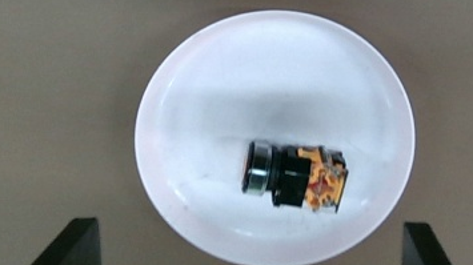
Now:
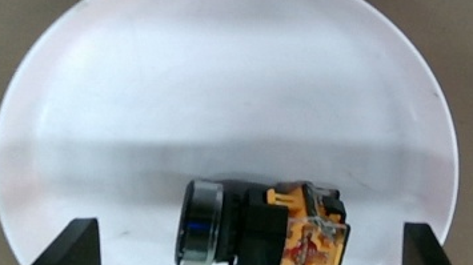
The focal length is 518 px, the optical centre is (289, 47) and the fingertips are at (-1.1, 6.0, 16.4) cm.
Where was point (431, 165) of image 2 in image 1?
[398, 139]
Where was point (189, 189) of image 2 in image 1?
[251, 146]
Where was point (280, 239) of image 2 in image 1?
[306, 178]
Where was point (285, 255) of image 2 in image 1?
[308, 187]
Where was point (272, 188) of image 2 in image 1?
[301, 147]
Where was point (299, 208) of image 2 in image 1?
[317, 160]
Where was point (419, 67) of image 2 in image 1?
[392, 77]
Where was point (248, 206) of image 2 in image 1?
[286, 157]
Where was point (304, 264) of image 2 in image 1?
[319, 193]
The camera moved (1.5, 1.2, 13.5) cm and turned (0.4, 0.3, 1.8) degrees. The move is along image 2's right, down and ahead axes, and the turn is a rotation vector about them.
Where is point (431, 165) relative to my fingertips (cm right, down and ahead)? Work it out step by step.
In image 1: (398, 139)
Lens distortion: small
Corrected for the turn = (398, 139) rotated by (-0.4, -0.3, -1.8) degrees = (398, 139)
Shift in x = 398 − 431 = -33 px
Pixels from centre = 398 − 289 = 109 px
Depth = (focal length × move right − pixels from centre × move ahead) / shift = (518 × 1.5 − 109 × 13.5) / (-33) = (777 − 1471.5) / (-33) = -694.5 / (-33) = 21.0 cm
Right of the camera = (x − centre x) × depth / focal length = (431 − 289) × 21.0 / 518 = 5.8 cm
Down from the camera = (y − centre y) × depth / focal length = (165 − 47) × 21.0 / 518 = 4.8 cm
Offset = (right, down, depth) − fingertips = (5.8, 4.8, 21.0) − (-1.1, 6.0, 16.4) = (6.9, -1.2, 4.6) cm
Between the fingers? no
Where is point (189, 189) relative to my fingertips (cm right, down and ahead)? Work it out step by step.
In image 1: (251, 146)
Lens distortion: small
Corrected for the turn = (251, 146) rotated by (-0.4, -0.3, -1.8) degrees = (251, 151)
Shift in x = 251 − 189 = 62 px
Pixels from centre = 251 − 289 = -38 px
Depth = (focal length × move right − pixels from centre × move ahead) / shift = (518 × 1.5 − (-38) × 13.5) / 62 = (777 − (-513)) / 62 = 1290 / 62 = 20.8 cm
Right of the camera = (x − centre x) × depth / focal length = (189 − 289) × 20.8 / 518 = -4.0 cm
Down from the camera = (y − centre y) × depth / focal length = (189 − 47) × 20.8 / 518 = 5.7 cm
Offset = (right, down, depth) − fingertips = (-4.0, 5.7, 20.8) − (-1.1, 6.0, 16.4) = (-2.9, -0.3, 4.4) cm
Between the fingers? no
